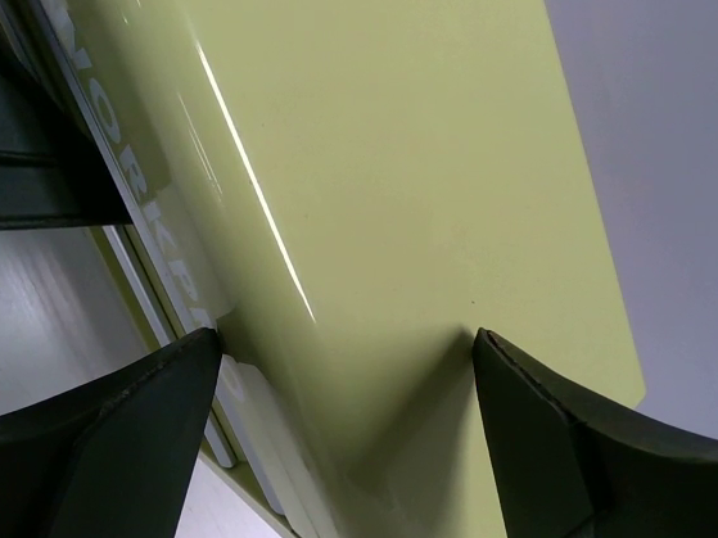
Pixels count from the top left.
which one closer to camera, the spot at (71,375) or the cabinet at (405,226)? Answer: The cabinet at (405,226) is closer.
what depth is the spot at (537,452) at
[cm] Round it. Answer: It's roughly 9 centimetres from the lens.
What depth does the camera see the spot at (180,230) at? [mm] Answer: Looks like 132 millimetres.
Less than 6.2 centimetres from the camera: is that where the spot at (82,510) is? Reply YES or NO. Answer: NO
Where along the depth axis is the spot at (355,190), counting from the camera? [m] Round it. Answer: 0.13 metres from the camera.
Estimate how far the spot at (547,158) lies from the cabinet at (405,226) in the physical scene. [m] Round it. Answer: Best guess: 0.07 metres.
